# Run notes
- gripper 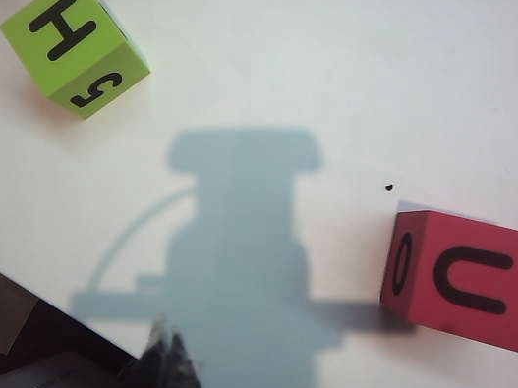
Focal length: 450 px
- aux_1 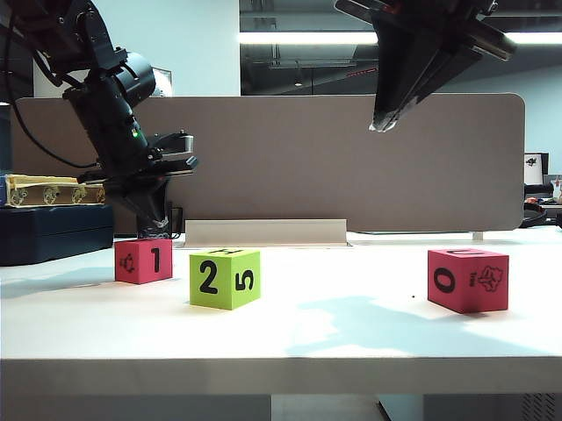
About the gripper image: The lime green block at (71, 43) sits 18.3 centimetres from the gripper's fingertips.
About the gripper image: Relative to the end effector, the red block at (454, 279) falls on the right.
